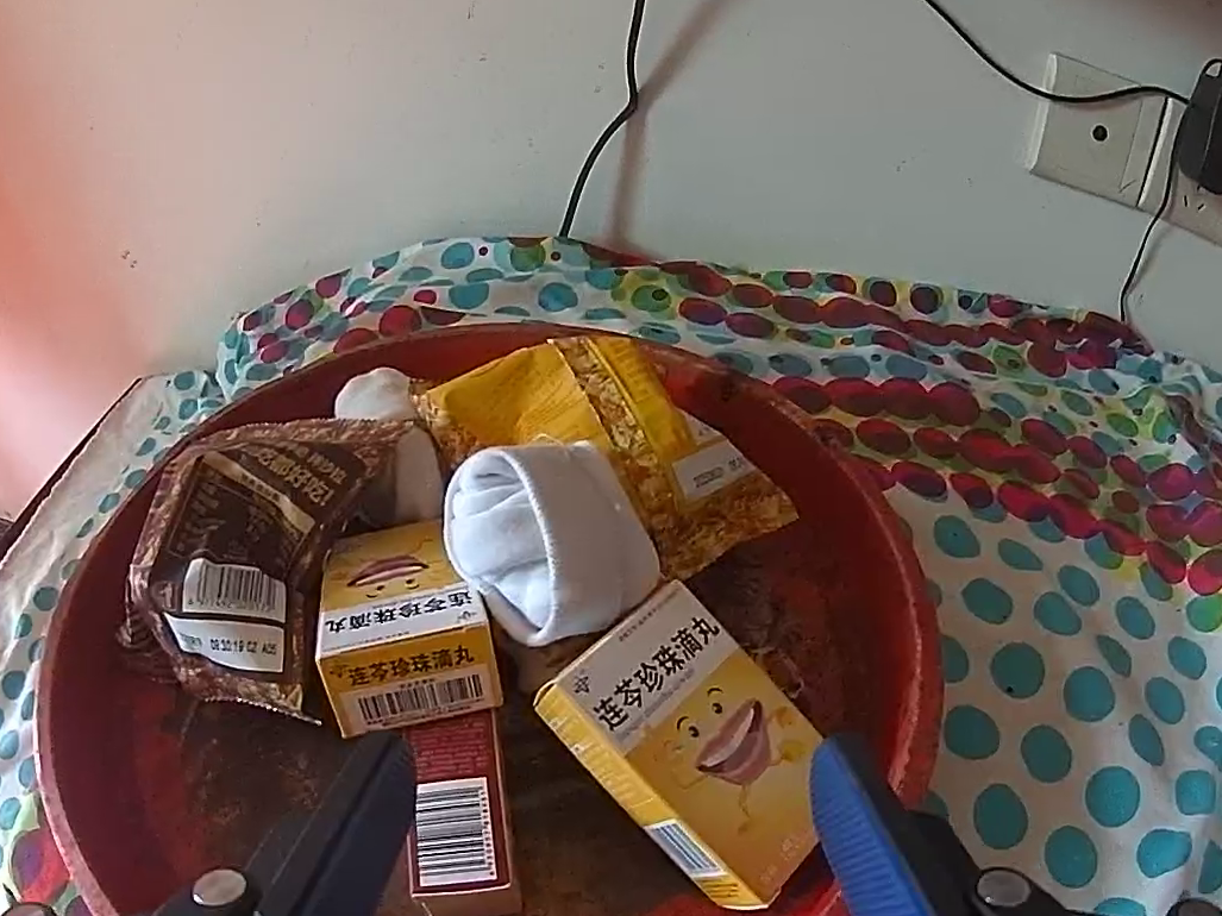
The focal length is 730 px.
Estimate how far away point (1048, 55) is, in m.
0.311
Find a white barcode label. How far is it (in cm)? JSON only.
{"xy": [453, 846], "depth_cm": 18.7}
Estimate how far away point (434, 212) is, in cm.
48.6
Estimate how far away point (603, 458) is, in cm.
22.2
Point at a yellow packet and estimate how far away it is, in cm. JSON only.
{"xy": [697, 497], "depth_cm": 25.1}
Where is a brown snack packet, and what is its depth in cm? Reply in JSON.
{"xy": [249, 508], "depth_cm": 22.7}
